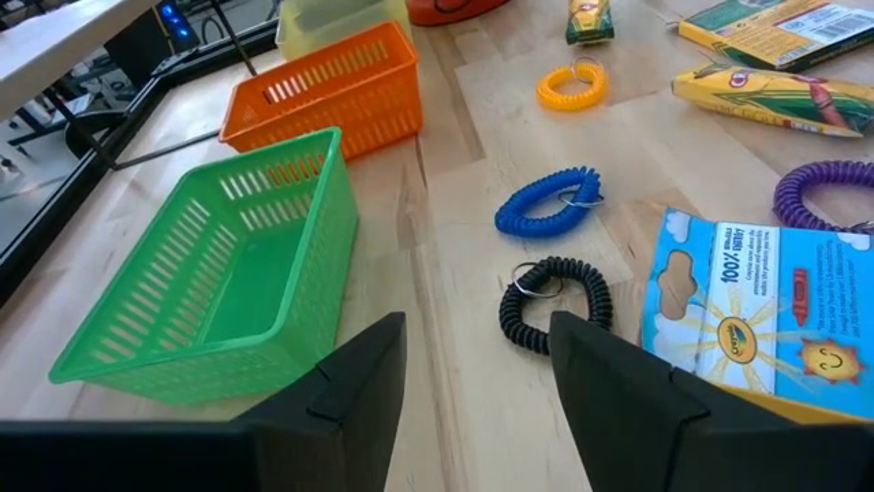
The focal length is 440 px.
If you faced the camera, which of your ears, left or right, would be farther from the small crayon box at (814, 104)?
right
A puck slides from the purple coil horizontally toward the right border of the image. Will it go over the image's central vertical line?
no
